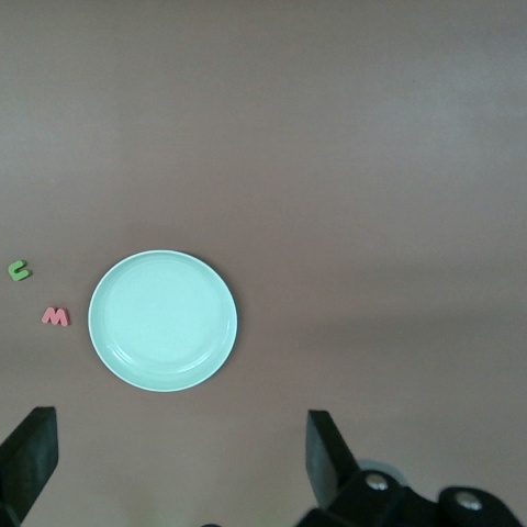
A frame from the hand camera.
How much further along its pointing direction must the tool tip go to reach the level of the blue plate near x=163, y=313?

16.4 in.

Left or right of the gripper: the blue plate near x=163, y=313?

Left.

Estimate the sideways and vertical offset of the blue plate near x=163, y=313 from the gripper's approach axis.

Left: 2.1 in, down: 2.2 in.

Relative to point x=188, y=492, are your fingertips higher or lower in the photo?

Higher.

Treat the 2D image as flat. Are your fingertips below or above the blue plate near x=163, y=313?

Below.

